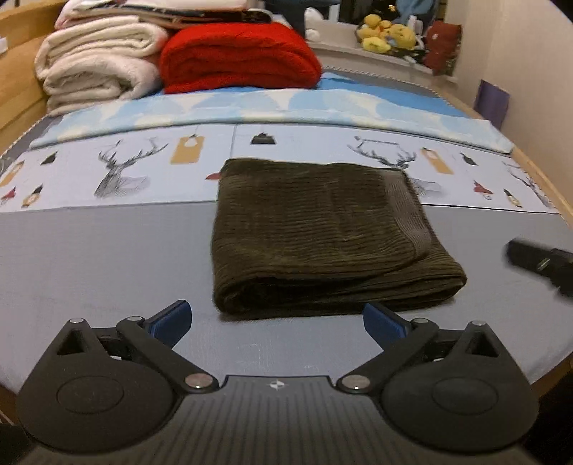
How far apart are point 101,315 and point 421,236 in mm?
429

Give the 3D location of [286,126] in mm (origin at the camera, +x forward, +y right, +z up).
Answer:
(644, 18, 290)

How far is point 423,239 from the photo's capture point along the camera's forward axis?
31.7cm

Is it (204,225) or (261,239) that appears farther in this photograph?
(204,225)

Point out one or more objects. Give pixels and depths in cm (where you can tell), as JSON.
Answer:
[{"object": "folded pants", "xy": [322, 236], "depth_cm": 31.9}, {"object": "wall", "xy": [530, 54]}, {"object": "grey sheet", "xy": [100, 258], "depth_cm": 33.3}, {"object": "red blanket", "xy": [236, 57], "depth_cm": 72.8}]

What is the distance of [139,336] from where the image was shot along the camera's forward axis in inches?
3.07

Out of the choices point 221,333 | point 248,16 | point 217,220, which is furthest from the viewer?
point 248,16

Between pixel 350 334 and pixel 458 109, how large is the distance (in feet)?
4.36

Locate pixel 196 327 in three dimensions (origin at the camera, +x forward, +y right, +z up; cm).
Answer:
(28.2, -9.5, -10.0)

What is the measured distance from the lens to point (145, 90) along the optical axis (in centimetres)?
75.4

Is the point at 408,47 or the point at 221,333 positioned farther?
the point at 408,47

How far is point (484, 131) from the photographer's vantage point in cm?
79.4

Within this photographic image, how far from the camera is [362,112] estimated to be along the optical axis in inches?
29.72

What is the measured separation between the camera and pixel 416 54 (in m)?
1.17

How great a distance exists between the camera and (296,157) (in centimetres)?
54.1

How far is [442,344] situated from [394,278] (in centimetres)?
22.3

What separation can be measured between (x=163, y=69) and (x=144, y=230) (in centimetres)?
70.8

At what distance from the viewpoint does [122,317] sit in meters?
0.28
